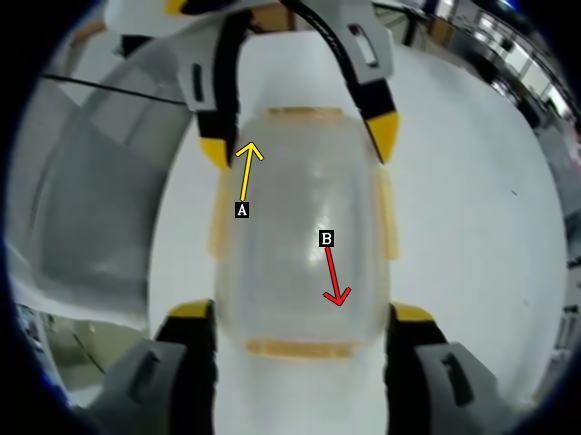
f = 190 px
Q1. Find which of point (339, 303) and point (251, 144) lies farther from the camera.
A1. point (251, 144)

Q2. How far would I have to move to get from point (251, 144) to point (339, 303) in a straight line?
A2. 6.5 inches

